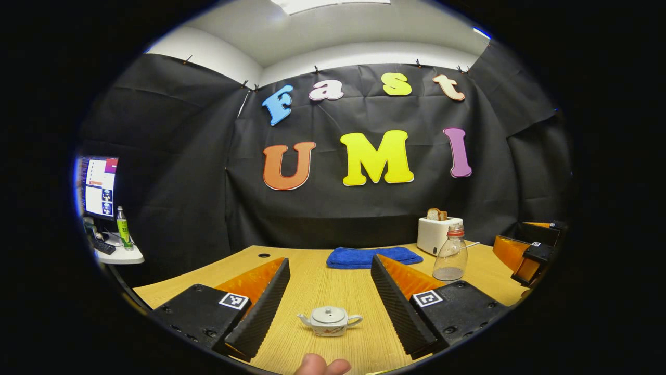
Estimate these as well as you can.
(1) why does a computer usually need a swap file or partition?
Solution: It gives the system disk space to move memory pages to when RAM runs low.
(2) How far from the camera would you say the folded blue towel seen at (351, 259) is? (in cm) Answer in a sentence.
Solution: It's roughly 51.1 centimetres from the lens.
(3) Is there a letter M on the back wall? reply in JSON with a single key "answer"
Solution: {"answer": "yes"}
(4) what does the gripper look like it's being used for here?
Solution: probably picking up or moving a teapot
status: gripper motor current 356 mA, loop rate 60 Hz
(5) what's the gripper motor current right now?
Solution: 356 mA
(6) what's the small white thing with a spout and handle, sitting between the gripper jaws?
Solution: a small teapot
